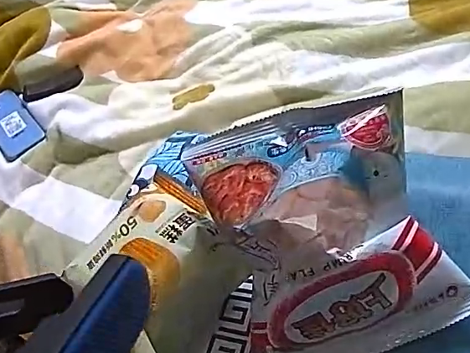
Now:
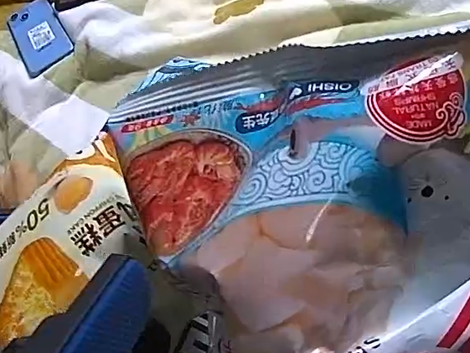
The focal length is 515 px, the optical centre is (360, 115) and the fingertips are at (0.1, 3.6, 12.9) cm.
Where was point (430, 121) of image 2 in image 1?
[373, 138]
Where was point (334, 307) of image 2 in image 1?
[338, 226]
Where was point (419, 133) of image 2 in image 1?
[368, 143]
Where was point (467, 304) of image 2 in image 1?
[404, 230]
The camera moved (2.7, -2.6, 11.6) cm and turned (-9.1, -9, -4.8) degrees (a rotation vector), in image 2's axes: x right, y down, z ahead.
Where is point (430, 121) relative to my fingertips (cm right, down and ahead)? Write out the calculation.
In image 1: (373, 138)
Lens distortion: small
With the camera's turn undone = (373, 138) rotated by (9.1, 9, 4.8) degrees = (457, 60)
Shift in y = 60 - 121 = -61 px
Pixels from centre = 60 - 115 = -55 px
Depth = (focal length × move down - pixels from centre × move ahead) / shift = (515 × (-2.6) - (-55) × 11.6) / (-61) = (-1339 - (-638)) / (-61) = -701 / (-61) = 11.5 cm
Right of the camera = (x - centre x) × depth / focal length = (430 - 360) × 11.5 / 515 = 1.6 cm
Down from the camera = (y - centre y) × depth / focal length = (121 - 115) × 11.5 / 515 = 0.1 cm
Offset = (right, down, depth) - fingertips = (1.6, 0.1, 11.5) - (0.1, 3.6, 12.9) = (1.5, -3.5, -1.4) cm
Would closing now pinch that exact spot? no
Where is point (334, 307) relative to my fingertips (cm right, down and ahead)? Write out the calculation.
In image 1: (338, 226)
Lens distortion: significant, but it mostly cancels in the depth
With the camera's turn undone = (338, 226) rotated by (9.1, 9, 4.8) degrees = (413, 144)
Shift in y = 144 - 307 = -163 px
Pixels from centre = 144 - 115 = 29 px
Depth = (focal length × move down - pixels from centre × move ahead) / shift = (515 × (-2.6) - 29 × 11.6) / (-163) = (-1339 - 336.4) / (-163) = -1675.4 / (-163) = 10.3 cm
Right of the camera ≈ -0.5 cm
Down from the camera ≈ 4.0 cm
Offset = (right, down, depth) - fingertips = (-0.5, 4.0, 10.3) - (0.1, 3.6, 12.9) = (-0.6, 0.4, -2.6) cm
Would closing now pinch that exact spot? maybe
